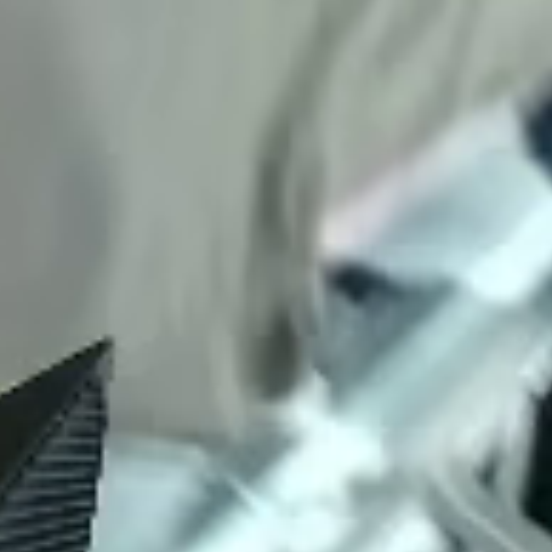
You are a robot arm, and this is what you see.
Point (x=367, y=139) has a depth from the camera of 0.523 metres.
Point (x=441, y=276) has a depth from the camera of 0.665 metres.
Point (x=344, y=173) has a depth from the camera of 0.514 metres.
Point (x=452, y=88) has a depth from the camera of 0.580 metres.
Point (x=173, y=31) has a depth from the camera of 0.384 metres.
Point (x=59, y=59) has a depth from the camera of 0.345 metres.
